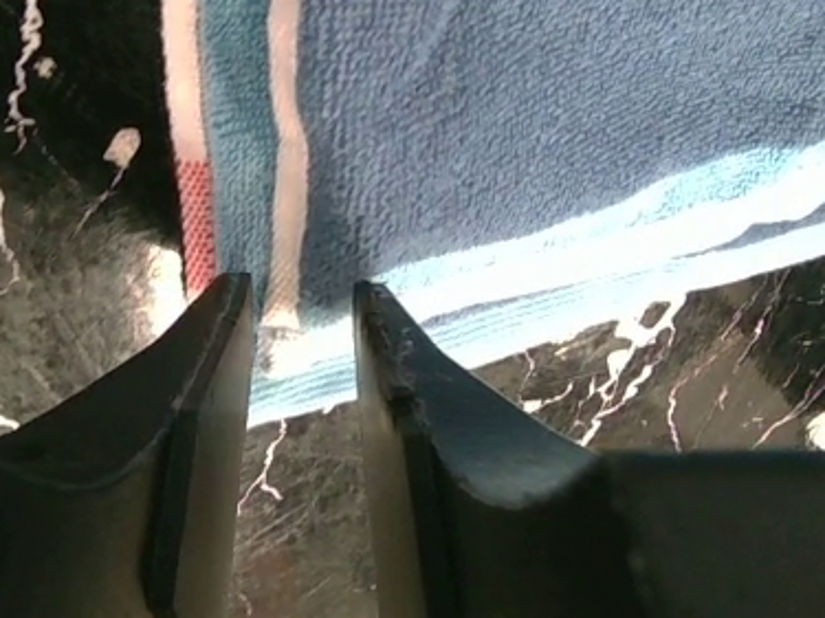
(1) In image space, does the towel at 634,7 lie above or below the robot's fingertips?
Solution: Above
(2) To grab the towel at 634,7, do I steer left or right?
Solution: Right
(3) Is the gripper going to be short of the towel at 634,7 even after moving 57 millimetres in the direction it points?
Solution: No
